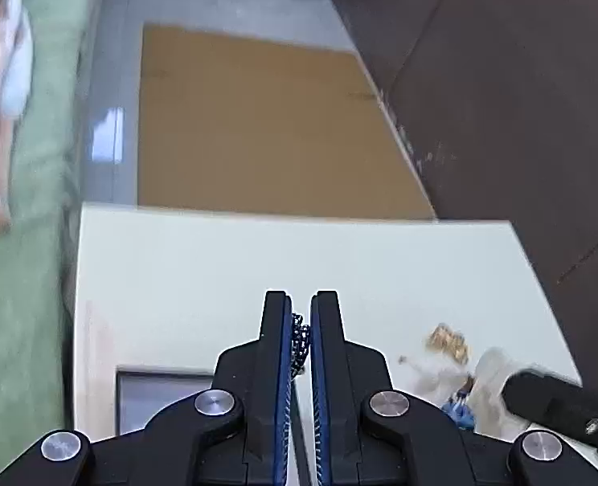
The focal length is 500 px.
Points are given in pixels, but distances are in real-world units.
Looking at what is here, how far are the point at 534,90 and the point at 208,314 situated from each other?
2.683 feet

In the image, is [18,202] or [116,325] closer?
[116,325]

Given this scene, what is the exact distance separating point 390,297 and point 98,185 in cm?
70.0

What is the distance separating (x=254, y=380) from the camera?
0.088 m

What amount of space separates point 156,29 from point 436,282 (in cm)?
116.4

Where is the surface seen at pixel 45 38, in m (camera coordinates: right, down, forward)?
(-0.290, -0.224, 0.473)

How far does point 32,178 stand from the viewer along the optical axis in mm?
372

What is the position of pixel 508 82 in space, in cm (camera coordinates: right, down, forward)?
(44.1, -32.6, 93.1)

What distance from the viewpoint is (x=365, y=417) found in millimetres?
79

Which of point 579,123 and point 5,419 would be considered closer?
point 5,419

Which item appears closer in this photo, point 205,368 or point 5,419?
point 5,419

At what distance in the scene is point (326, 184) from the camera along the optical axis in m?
1.113

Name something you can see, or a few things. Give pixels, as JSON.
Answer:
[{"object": "half-hidden chain", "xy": [301, 342]}]

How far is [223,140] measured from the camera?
1096 millimetres

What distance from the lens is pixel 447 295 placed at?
43.9 centimetres

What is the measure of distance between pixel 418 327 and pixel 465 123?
0.790 meters

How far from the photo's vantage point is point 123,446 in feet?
0.244

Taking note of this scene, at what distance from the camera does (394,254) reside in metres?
0.449
